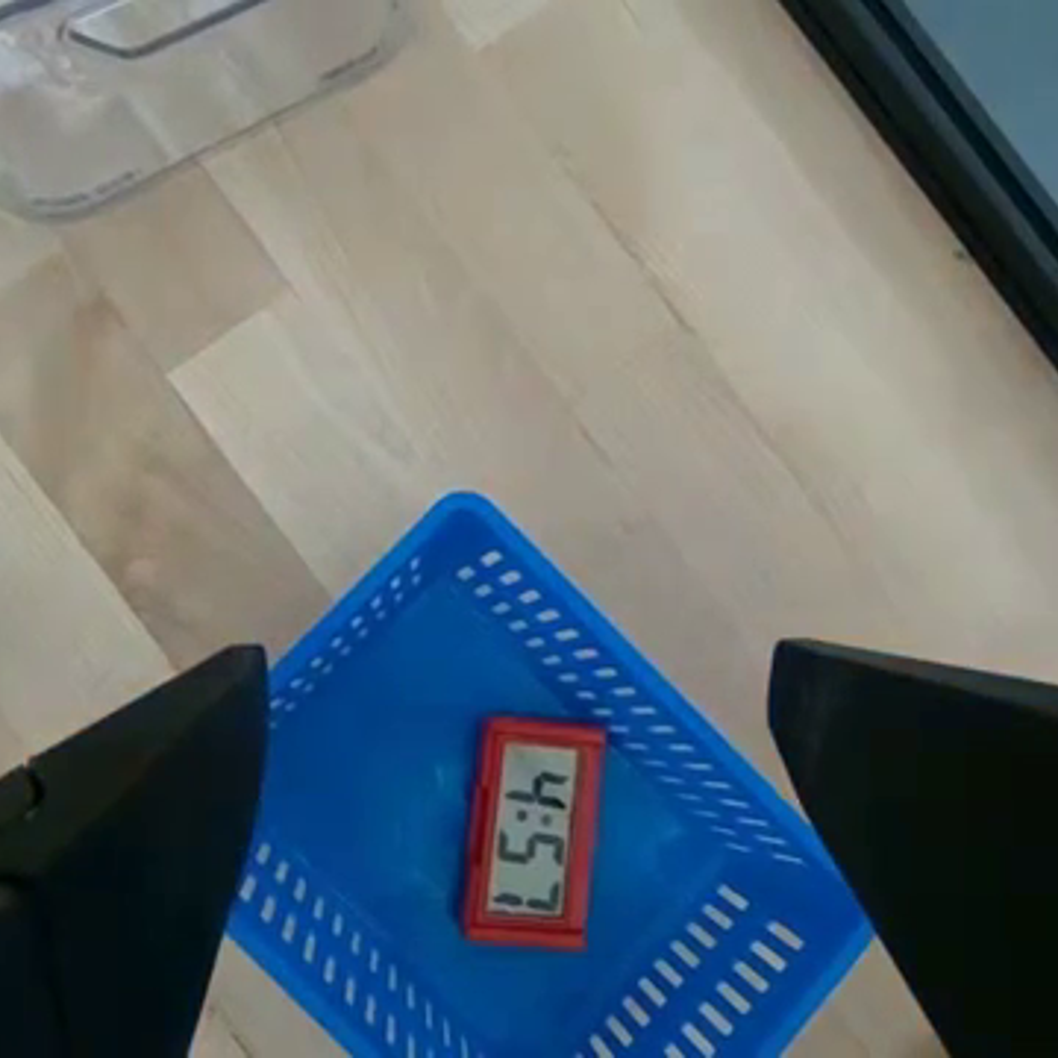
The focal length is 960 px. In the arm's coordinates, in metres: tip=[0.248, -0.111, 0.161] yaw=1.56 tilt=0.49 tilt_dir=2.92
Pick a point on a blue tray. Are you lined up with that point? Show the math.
Blue tray: at (386, 589)
Where the gripper would land: (412, 662)
Offset right in the picture ≈ -0.011 m
Offset up in the picture ≈ 0.019 m
Picture right, in the arm's axes = (cos(yaw), sin(yaw)) = (cos(1.56), sin(1.56)) = (0.011, 1.000)
Picture up, in the arm's axes = (-sin(yaw), cos(yaw)) = (-1.000, 0.011)
Move = offset right * picture right + offset up * picture up = -0.011 * (0.011, 1.000) + 0.019 * (-1.000, 0.011) = (-0.019, -0.011) m
New position = tip + move = (0.248, -0.111) + (-0.019, -0.011) = (0.229, -0.122) m
Length of the move = sqrt((-0.019)^2 + (-0.011)^2) = 0.022 m
Lined up (within 0.02 m)? 0.022 >= 0.02, so no
